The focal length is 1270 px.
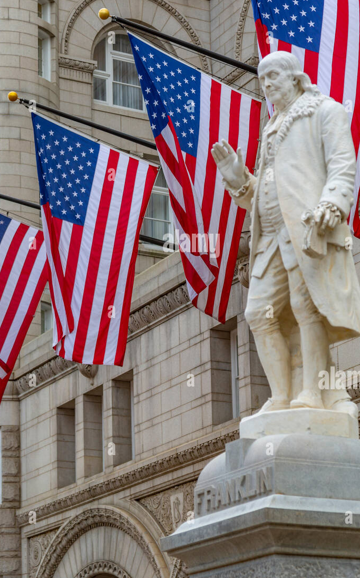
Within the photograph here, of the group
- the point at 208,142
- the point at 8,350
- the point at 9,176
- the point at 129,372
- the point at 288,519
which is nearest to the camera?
the point at 288,519

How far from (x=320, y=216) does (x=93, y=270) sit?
12.0 meters

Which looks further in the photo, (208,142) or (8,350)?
(8,350)

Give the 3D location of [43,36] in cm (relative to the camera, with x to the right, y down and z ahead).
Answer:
(-397, -733, 3680)

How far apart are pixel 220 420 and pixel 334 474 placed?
15.8 meters

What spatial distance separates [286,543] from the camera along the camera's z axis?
8.73 m

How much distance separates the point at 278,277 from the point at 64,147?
12744 millimetres

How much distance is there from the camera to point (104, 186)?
2125 centimetres

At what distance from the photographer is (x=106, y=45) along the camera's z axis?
3872cm

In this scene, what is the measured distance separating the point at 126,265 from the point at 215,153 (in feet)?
35.2

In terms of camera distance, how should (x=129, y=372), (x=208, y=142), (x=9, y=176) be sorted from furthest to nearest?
(x=9, y=176) → (x=129, y=372) → (x=208, y=142)

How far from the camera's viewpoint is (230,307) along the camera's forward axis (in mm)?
24454

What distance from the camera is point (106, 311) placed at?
20755 millimetres

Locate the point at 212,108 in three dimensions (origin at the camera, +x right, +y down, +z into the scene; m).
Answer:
(0.49, -2.75, 19.30)

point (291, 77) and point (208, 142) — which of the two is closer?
point (291, 77)

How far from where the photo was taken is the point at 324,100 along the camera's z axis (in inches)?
390

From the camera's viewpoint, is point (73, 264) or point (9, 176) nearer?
point (73, 264)

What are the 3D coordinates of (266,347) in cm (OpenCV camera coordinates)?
(66, 45, 969)

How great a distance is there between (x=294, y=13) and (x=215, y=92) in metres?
2.17

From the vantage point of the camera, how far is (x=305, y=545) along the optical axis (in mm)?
8765

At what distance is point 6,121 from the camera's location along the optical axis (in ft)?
114

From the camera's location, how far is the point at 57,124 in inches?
868

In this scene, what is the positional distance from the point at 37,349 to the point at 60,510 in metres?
4.42
